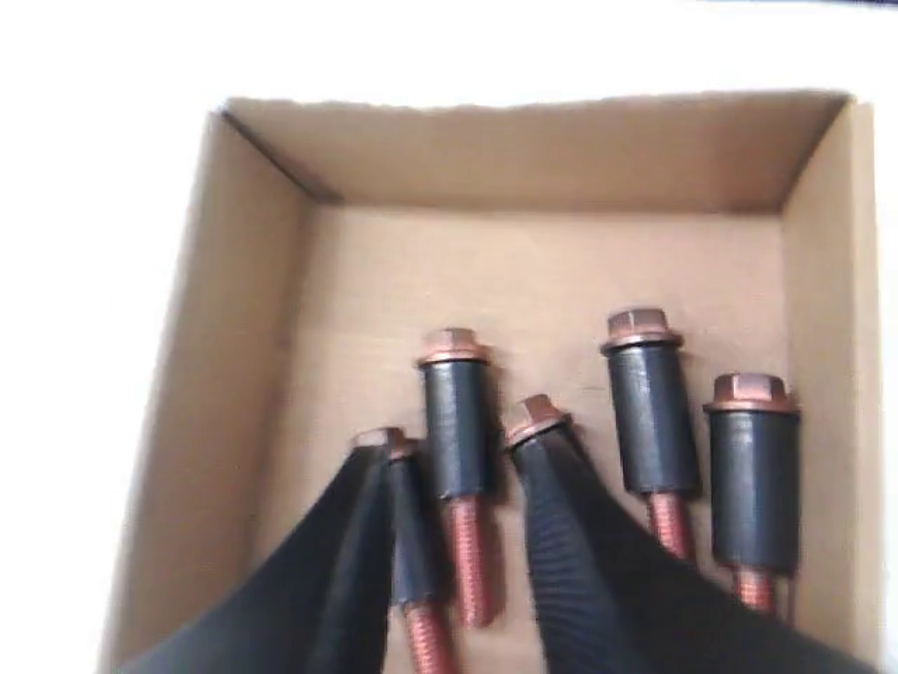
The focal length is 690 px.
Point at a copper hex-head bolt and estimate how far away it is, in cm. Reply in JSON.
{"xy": [453, 365], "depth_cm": 17.0}
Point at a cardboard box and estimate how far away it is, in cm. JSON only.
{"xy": [357, 228], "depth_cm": 20.4}
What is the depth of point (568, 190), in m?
0.181
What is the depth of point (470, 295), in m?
0.192
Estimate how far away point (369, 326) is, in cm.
19.6
